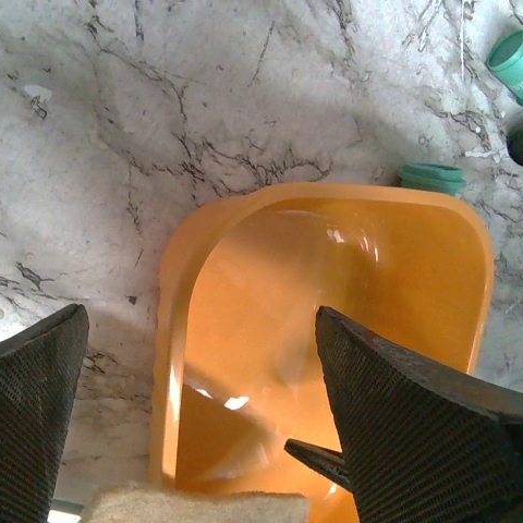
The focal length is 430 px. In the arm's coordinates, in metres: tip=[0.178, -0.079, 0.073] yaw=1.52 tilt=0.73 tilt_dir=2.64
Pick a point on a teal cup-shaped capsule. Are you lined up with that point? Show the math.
Teal cup-shaped capsule: at (521, 59)
Going straight down, the gripper lands at: (184, 312)
Error right in the image ≈ 0.223 m
Error up in the image ≈ 0.109 m
Image right, in the arm's axes = (cos(yaw), sin(yaw)) = (cos(1.52), sin(1.52)) = (0.051, 0.999)
Image up, in the arm's axes = (-sin(yaw), cos(yaw)) = (-0.999, 0.051)
Move = error right * image right + error up * image up = 0.223 * (0.051, 0.999) + 0.109 * (-0.999, 0.051) = (-0.098, 0.228) m
Goal = tip + move = (0.178, -0.079) + (-0.098, 0.228) = (0.080, 0.149) m
Distance to move = sqrt((-0.098)^2 + 0.228^2) = 0.248 m
Lined up (within 0.02 m)? 0.248 >= 0.02, so no
